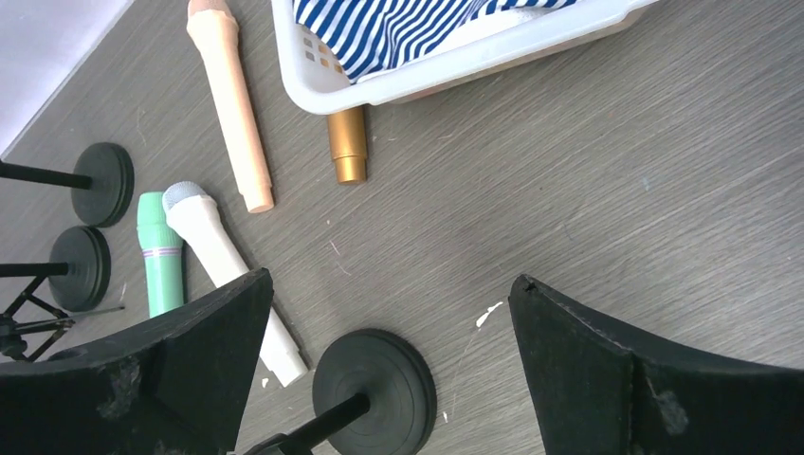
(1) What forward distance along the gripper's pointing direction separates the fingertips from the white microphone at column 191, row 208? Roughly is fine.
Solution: 19 cm
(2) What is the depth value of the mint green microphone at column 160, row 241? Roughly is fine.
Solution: 42 cm
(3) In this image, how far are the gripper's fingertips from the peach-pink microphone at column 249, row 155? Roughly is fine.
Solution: 29 cm
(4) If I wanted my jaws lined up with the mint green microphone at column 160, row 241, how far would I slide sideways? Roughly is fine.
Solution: Left by 24 cm
